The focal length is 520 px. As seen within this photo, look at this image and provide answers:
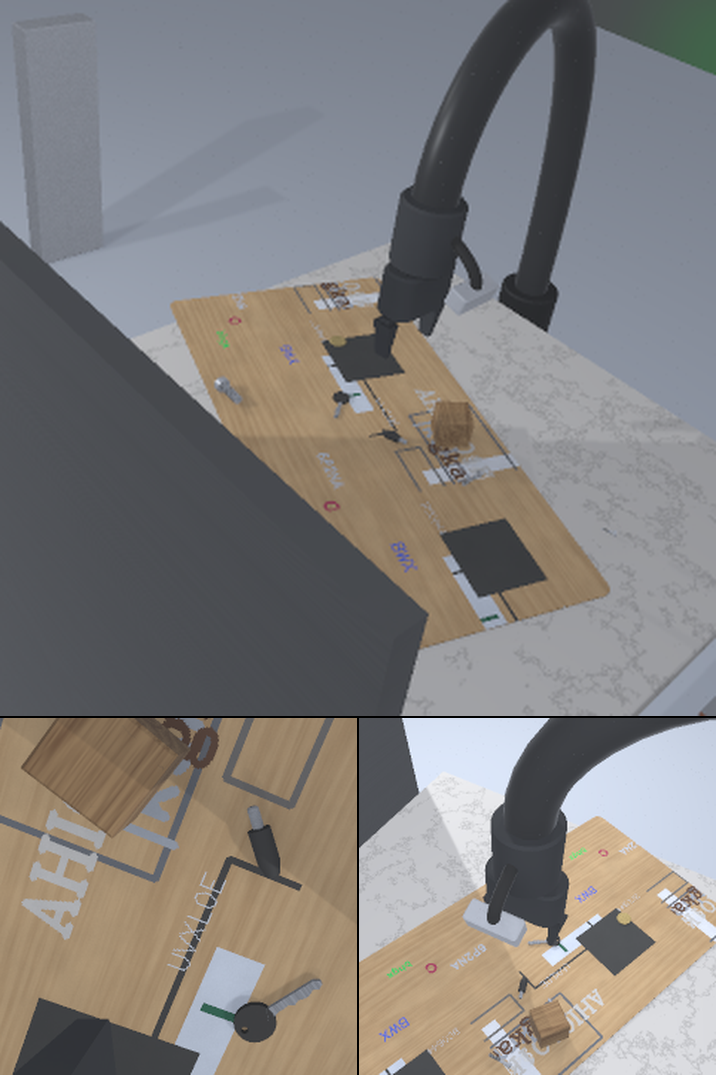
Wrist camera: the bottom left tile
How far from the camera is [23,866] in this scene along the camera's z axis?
10.47 inches

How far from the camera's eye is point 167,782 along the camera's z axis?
242mm

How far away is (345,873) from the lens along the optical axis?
0.243m

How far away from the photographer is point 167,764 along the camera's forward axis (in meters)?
0.197

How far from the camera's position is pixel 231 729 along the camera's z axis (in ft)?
0.752

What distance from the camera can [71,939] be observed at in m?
0.276
